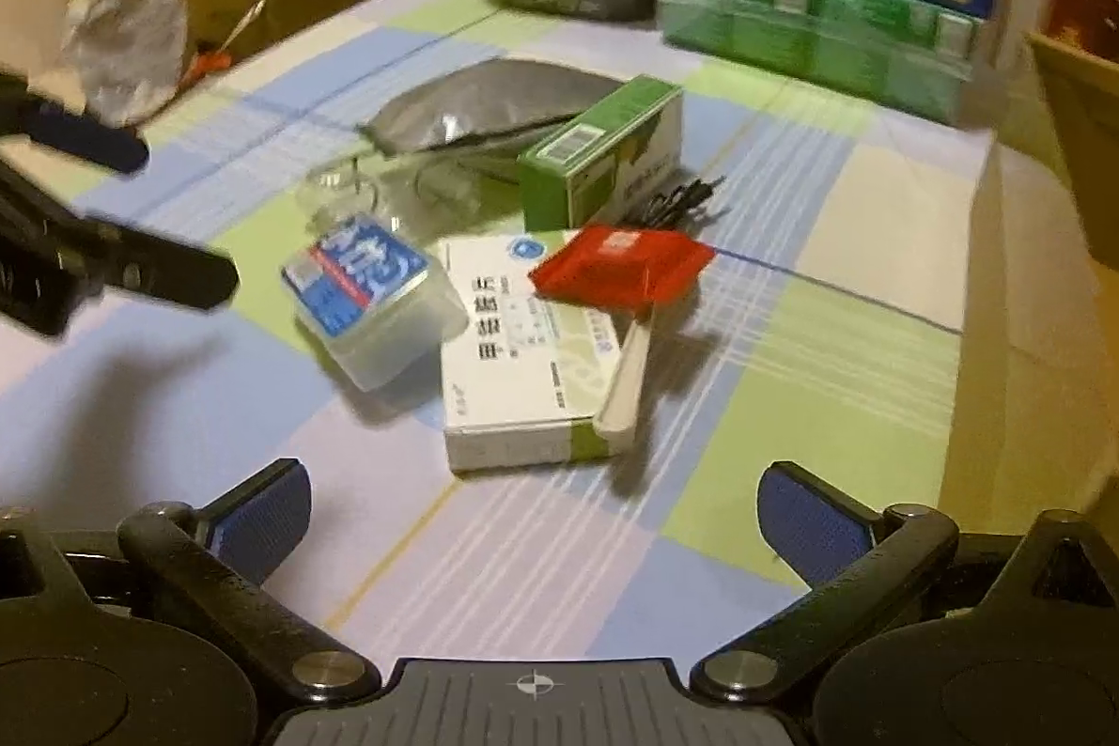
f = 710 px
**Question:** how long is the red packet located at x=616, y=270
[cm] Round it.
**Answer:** Approximately 7 centimetres.

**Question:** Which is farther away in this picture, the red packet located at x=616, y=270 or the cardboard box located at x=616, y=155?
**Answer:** The cardboard box.

